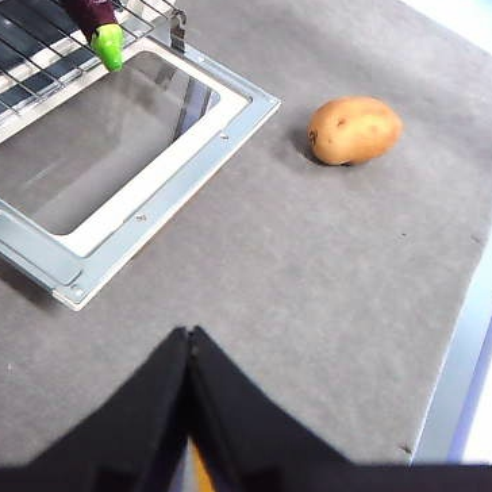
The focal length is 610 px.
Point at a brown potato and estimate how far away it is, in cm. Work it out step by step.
Location: (356, 129)
Endpoints: (307, 133), (403, 126)
Size in the image = sqrt((403 - 307)^2 + (133 - 126)^2) = 96 px
Real size: about 9.1 cm
Depth = focal length * real size / size in the image = 610 * 9.1 / 96 = 57.8 cm
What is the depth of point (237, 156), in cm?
56.4
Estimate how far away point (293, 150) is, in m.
0.590
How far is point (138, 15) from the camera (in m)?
0.584
